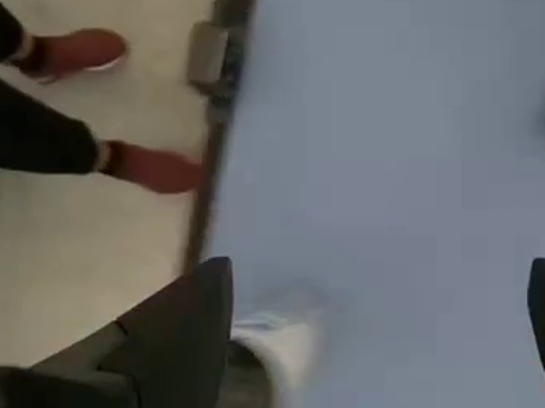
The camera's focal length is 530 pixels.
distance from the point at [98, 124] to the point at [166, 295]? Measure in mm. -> 1264
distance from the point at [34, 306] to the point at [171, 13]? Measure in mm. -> 741
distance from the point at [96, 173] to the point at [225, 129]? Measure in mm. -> 810
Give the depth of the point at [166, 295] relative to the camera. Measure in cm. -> 8.5
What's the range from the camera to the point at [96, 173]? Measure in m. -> 1.151
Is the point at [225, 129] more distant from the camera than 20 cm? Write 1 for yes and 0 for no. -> 1
